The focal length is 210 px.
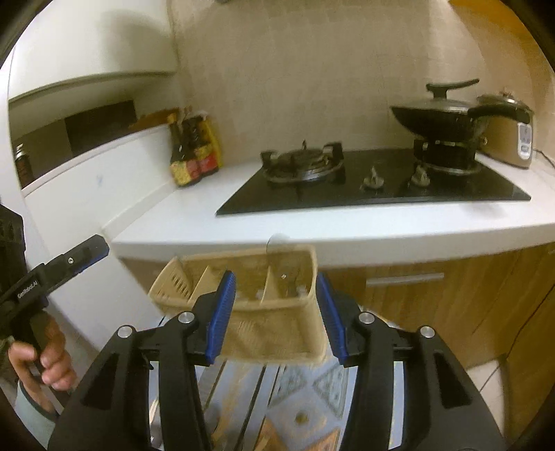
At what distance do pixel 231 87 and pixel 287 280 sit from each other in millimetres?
793

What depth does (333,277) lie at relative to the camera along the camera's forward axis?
0.324 metres

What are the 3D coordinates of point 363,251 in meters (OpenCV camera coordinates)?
(0.117, 0.034, 0.273)

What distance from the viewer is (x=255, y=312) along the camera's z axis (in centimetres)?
17.0

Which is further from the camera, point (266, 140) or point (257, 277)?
point (266, 140)

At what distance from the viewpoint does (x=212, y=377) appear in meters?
0.235

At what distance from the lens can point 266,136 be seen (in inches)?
31.03

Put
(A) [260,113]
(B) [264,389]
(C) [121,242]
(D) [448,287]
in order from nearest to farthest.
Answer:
(B) [264,389] < (D) [448,287] < (C) [121,242] < (A) [260,113]

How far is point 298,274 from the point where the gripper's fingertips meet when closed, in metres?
0.101

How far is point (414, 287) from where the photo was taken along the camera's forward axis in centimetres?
30.5

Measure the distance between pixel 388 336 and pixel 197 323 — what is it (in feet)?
0.240

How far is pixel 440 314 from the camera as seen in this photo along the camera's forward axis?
1.072 feet

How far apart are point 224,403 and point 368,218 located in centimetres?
32.9

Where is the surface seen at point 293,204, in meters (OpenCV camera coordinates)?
(0.029, -0.039, 0.382)

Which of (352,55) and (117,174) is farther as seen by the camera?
(352,55)

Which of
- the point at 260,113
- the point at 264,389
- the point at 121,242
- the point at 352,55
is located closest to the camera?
the point at 264,389

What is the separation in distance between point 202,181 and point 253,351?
626 mm

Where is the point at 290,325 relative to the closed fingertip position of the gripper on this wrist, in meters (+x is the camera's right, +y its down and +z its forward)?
(0.011, 0.054, 0.051)

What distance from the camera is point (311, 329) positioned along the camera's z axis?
186 mm

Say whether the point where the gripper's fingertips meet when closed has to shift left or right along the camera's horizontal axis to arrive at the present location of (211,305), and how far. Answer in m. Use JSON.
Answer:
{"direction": "left", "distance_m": 0.031}

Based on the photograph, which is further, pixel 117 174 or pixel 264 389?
pixel 117 174

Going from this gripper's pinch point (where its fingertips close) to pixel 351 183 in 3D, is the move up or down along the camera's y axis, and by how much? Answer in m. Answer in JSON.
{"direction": "up", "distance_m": 0.122}

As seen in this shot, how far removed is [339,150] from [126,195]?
62.2 cm

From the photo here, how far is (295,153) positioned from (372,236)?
0.381 meters

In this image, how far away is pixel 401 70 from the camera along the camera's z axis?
0.516 m

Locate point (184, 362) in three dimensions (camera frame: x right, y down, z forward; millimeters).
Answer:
(-30, 43, 53)

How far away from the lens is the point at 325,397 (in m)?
0.186
